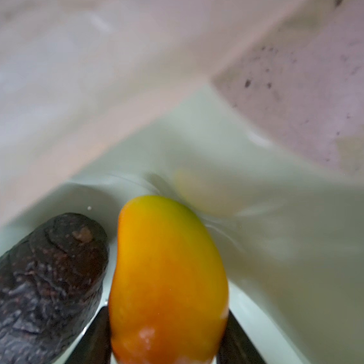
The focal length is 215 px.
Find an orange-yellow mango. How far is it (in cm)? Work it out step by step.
Location: (169, 283)
Edge pixels: (111, 285), (228, 285)
Size in pixels = 228 - 111 = 117 px
Physical size ≈ 4.4 cm
Distance from the camera = focal length · physical size / size in pixels = 215 · 4.4 / 117 = 8.1 cm
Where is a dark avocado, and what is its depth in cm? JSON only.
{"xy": [39, 290], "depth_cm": 8.7}
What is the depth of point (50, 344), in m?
0.090
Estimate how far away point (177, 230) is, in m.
0.083
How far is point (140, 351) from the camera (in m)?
0.071
